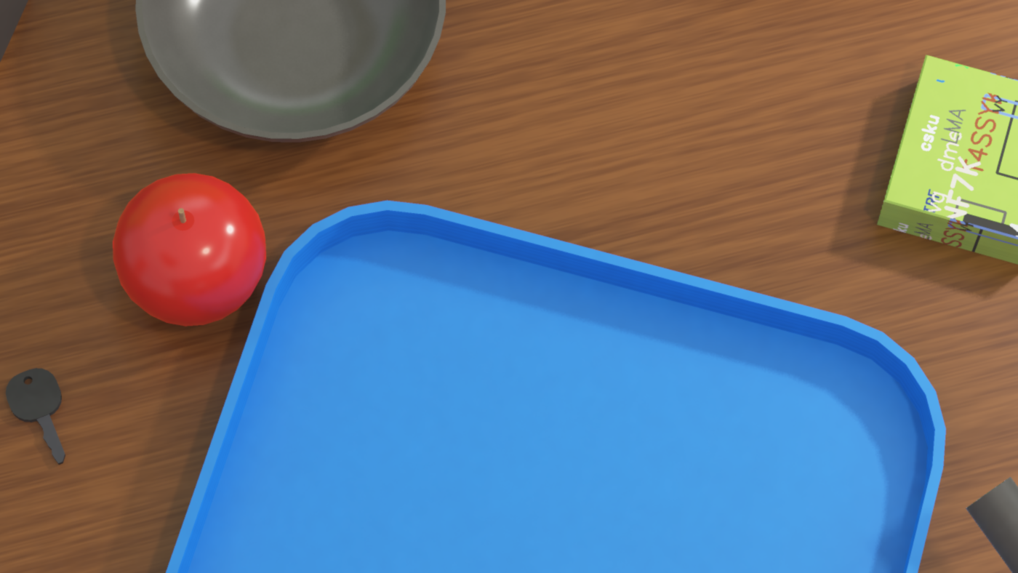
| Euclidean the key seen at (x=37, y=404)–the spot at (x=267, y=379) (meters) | 0.1 |
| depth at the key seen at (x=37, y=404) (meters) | 1.3 |
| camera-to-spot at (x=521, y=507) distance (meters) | 1.3 |
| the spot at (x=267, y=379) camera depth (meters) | 1.3 |
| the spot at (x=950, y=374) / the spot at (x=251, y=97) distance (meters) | 0.3 |
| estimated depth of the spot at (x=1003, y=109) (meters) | 1.3 |
